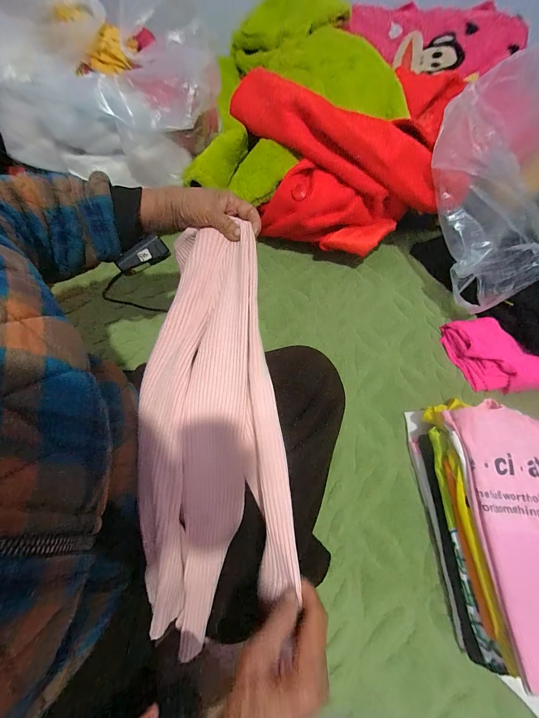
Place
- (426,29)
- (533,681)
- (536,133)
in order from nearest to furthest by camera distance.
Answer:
(533,681), (536,133), (426,29)

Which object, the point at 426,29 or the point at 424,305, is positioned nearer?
the point at 424,305

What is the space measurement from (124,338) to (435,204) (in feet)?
2.104

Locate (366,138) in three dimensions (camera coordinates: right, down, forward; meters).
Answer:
(0.169, -0.384, 0.472)

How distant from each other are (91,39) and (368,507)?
0.890m

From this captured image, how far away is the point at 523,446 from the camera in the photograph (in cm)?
34.7

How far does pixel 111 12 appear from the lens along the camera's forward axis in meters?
0.565

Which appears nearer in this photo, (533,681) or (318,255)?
(533,681)

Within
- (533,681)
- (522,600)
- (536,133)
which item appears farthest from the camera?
(536,133)

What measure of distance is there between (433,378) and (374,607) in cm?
36.3

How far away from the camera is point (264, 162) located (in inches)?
21.60

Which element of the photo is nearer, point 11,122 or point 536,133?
point 11,122

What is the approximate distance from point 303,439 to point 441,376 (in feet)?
1.041

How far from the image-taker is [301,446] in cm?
36.9

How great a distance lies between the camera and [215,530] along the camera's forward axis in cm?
30.8

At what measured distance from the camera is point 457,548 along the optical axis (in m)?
0.338

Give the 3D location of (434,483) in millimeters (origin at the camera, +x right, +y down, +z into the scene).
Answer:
(241, 182, 394)

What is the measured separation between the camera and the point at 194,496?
11.77 inches

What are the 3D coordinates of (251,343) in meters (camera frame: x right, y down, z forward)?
(-0.021, -0.019, 0.314)

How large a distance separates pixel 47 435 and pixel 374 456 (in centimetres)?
41.9

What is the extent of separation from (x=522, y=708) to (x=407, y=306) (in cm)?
58.1

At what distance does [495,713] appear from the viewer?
12.59 inches

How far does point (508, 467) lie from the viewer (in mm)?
332
